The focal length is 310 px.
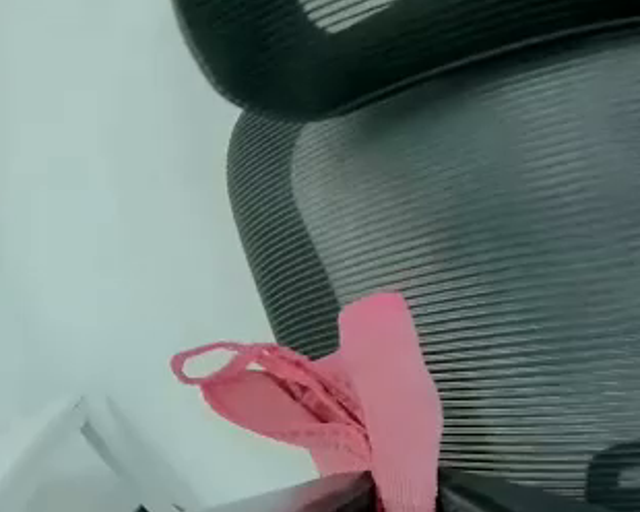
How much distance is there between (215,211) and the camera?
34.7 centimetres

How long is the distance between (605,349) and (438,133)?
12.3 cm

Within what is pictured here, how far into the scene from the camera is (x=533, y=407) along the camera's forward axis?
107 millimetres

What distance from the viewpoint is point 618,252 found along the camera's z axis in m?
0.085

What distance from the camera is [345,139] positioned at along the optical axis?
0.187m

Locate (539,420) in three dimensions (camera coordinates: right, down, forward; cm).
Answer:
(9.7, 7.3, 10.4)

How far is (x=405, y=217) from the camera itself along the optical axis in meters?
0.159

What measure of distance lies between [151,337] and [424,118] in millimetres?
517

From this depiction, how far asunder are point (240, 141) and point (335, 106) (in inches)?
4.37

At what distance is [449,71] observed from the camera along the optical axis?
12.8cm

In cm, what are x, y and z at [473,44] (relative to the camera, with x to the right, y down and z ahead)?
(5.8, -9.3, 11.2)

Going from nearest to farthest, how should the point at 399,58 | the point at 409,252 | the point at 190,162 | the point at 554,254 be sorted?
the point at 554,254, the point at 399,58, the point at 409,252, the point at 190,162

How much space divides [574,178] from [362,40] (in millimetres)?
103

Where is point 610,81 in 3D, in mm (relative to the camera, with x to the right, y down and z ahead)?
(104, -76, 83)

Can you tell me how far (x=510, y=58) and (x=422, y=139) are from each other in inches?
2.17

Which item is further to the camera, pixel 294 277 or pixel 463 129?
pixel 294 277

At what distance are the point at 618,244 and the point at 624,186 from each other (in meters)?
0.023

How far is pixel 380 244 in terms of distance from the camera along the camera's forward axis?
0.566 ft

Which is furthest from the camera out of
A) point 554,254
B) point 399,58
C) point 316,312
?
point 316,312

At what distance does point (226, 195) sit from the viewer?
1.089ft

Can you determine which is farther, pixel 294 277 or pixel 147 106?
pixel 147 106

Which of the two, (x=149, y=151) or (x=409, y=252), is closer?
(x=409, y=252)

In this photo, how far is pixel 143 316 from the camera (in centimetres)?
49.4
